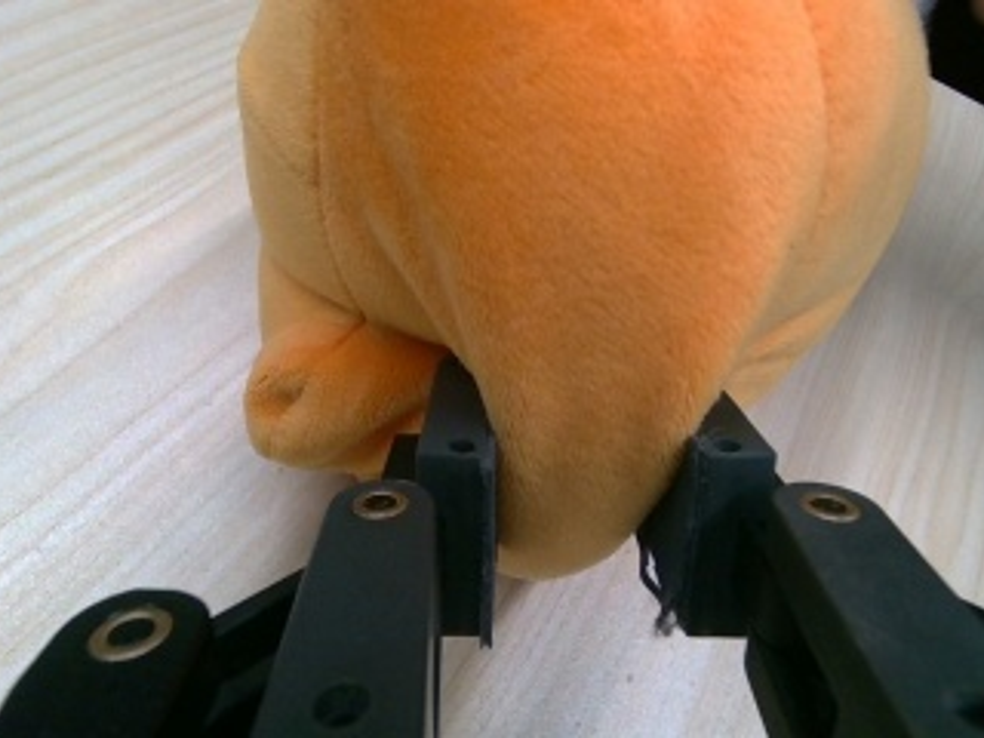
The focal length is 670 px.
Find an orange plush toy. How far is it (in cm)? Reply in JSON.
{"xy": [582, 189], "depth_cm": 6.8}
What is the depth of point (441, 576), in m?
0.073
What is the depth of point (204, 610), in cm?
6.0
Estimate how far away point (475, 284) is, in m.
0.074
